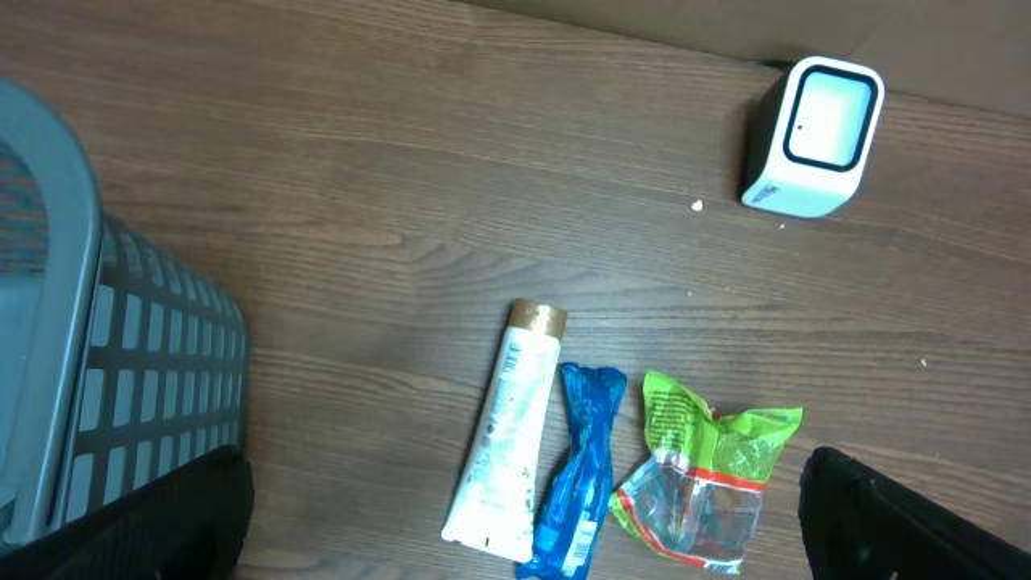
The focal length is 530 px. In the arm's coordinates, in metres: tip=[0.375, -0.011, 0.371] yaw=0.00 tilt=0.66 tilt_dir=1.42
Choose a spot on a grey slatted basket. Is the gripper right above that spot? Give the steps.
Grey slatted basket: at (126, 348)
Where the gripper would land: (467, 409)
Error right in the picture ~ -0.168 m
Error up in the picture ~ 0.034 m
Picture right, in the arm's axes = (cos(yaw), sin(yaw)) = (cos(0.00), sin(0.00)) = (1.000, 0.000)
Picture up, in the arm's axes = (-sin(yaw), cos(yaw)) = (0.000, 1.000)
Move = error right * picture right + error up * picture up = -0.168 * (1.000, 0.000) + 0.034 * (0.000, 1.000) = (-0.168, 0.034) m
Goal = tip + move = (0.375, -0.011) + (-0.168, 0.034) = (0.207, 0.023) m
Length of the move = sqrt((-0.168)**2 + 0.034**2) = 0.171 m
Lined up (within 0.02 m)? 0.171 >= 0.02, so no
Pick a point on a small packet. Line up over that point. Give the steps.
Small packet: at (685, 505)
Where the gripper would land: (467, 409)
Error right in the picture ~ 0.176 m
Error up in the picture ~ -0.073 m
Picture right, in the arm's axes = (cos(yaw), sin(yaw)) = (cos(0.00), sin(0.00)) = (1.000, 0.000)
Picture up, in the arm's axes = (-sin(yaw), cos(yaw)) = (0.000, 1.000)
Move = error right * picture right + error up * picture up = 0.176 * (1.000, 0.000) + (-0.073) * (0.000, 1.000) = (0.176, -0.073) m
Goal = tip + move = (0.375, -0.011) + (0.176, -0.073) = (0.551, -0.084) m
Length of the move = sqrt(0.176**2 + (-0.073)**2) = 0.191 m
Lined up before moving (within 0.02 m)? 0.191 >= 0.02, so no
